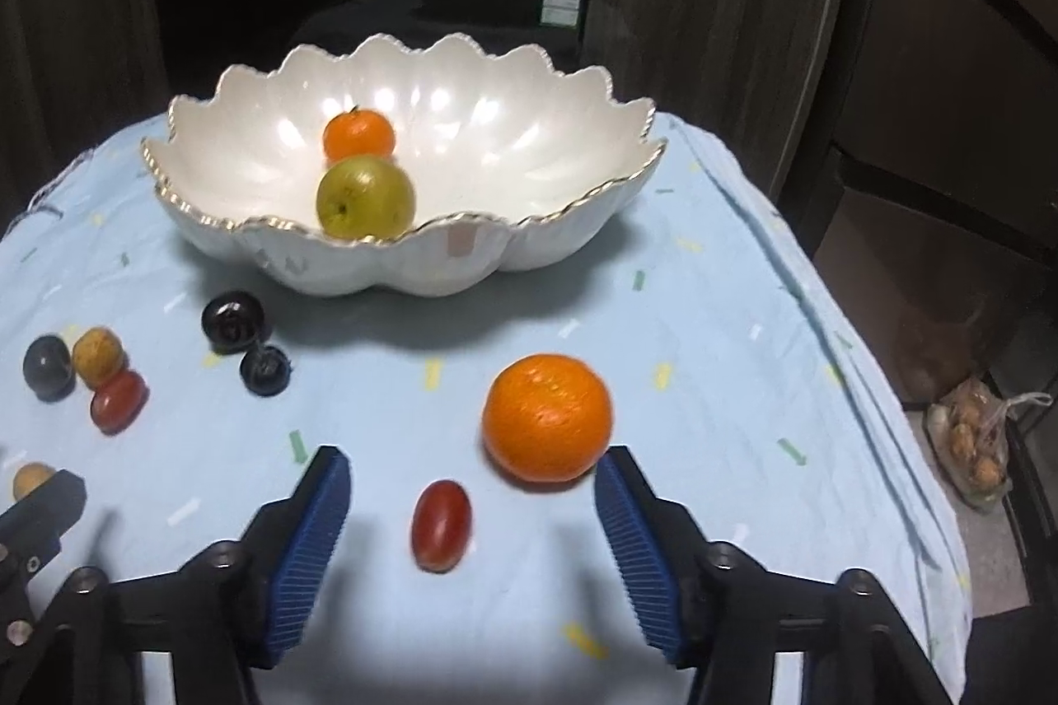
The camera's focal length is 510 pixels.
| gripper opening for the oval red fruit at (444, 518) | 1.8 cm |
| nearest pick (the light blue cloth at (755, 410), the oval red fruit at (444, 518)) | the oval red fruit |
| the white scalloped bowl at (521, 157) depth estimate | 32.5 cm |
